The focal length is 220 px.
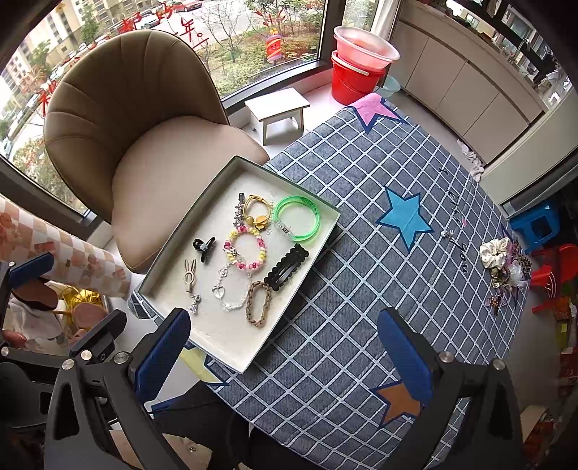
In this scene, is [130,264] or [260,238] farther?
[130,264]

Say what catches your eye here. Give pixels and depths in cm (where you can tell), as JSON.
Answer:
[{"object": "beaded bracelet", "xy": [246, 251]}, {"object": "green bangle", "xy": [298, 219]}, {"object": "shallow white tray", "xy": [231, 356], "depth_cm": 31.1}, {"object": "chain bracelet", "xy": [231, 289]}, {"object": "worktop", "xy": [343, 253], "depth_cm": 36.5}, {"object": "black snap clip", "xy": [287, 268], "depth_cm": 34.7}]

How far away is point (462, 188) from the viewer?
0.417 metres

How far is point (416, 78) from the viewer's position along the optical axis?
1.079 metres

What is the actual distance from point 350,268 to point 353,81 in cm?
122.0

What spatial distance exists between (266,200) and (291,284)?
15.0 centimetres

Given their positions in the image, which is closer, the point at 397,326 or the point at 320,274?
the point at 397,326

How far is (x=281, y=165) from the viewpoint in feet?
1.326

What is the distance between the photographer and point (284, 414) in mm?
290

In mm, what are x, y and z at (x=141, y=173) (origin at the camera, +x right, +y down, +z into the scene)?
(-425, -219, 543)

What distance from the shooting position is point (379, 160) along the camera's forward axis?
42.0 centimetres

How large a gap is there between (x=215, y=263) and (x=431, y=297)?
39.5 cm

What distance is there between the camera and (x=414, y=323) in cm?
33.3

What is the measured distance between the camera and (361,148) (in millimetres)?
427

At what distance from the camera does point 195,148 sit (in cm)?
56.3

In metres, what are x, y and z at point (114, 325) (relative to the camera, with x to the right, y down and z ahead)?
(-0.111, 0.052, 0.108)

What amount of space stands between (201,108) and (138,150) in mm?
248

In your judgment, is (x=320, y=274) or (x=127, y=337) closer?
(x=320, y=274)
